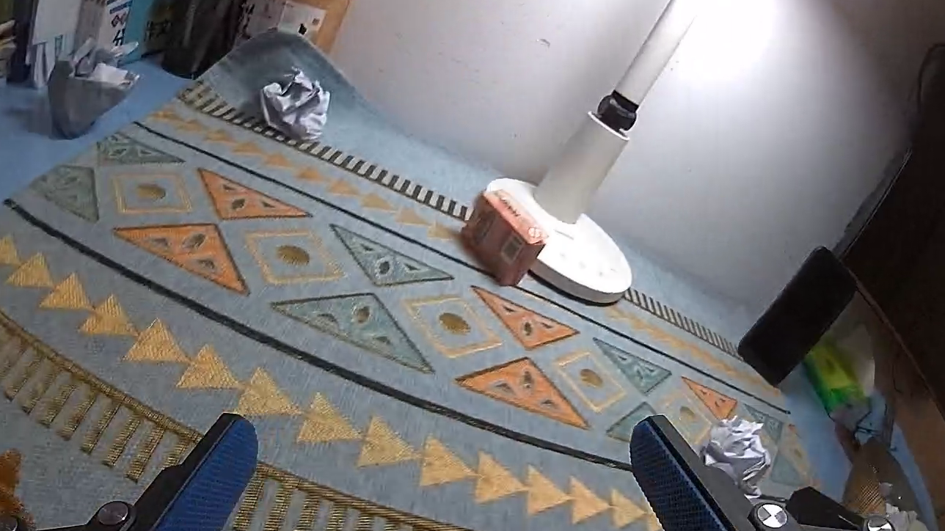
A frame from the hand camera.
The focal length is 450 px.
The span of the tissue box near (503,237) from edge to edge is six centimetres.
